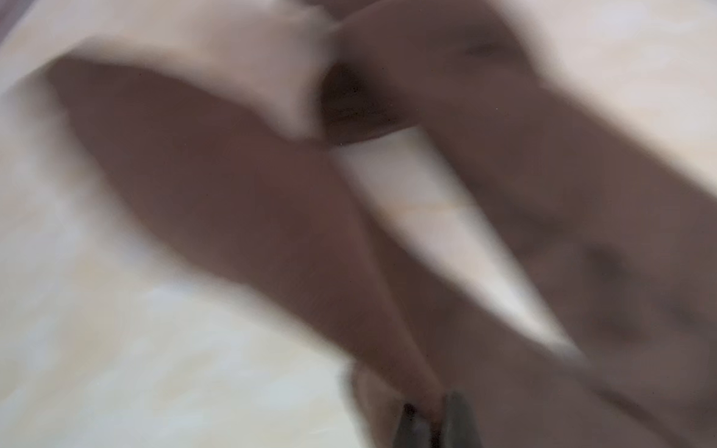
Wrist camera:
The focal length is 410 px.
From the camera's point of view, how much farther is pixel (39, 30) than pixel (512, 291)?
1) 3.6 centimeters
2) 1.9 centimeters
-> 1
Please report the distance between the lens and pixel (7, 349).
1) 15.0 centimeters
2) 25.0 centimeters
3) 41.6 centimeters
4) 69.3 centimeters
-> 2
Any idea how far pixel (39, 30) is from pixel (126, 315)?
1) 26.5 centimeters
2) 16.6 centimeters
-> 2
Say whether pixel (580, 444) is located less than 9 centimeters from the camera that shot this.
1) Yes
2) No
-> 2
